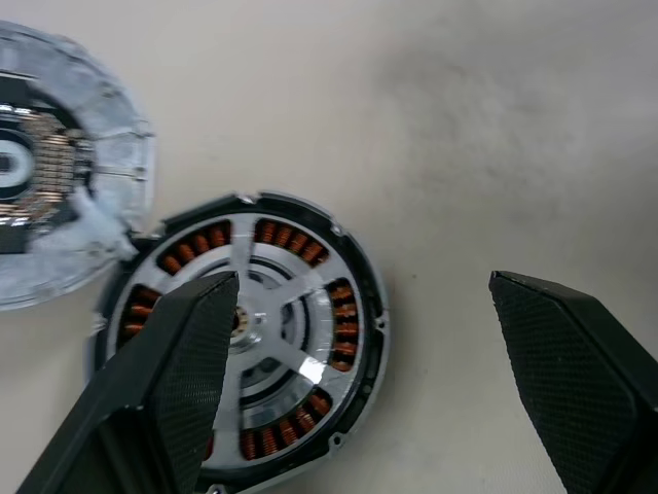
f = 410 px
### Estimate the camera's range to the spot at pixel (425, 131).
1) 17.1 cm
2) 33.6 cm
1

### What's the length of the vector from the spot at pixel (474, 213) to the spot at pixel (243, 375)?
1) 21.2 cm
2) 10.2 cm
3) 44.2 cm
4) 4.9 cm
2

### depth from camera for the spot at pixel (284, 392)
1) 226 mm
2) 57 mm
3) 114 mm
3

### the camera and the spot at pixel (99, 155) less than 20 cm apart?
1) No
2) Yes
2

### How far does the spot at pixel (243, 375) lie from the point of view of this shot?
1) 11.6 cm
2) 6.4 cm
1

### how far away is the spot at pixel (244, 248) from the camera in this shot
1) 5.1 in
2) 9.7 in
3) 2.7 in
1

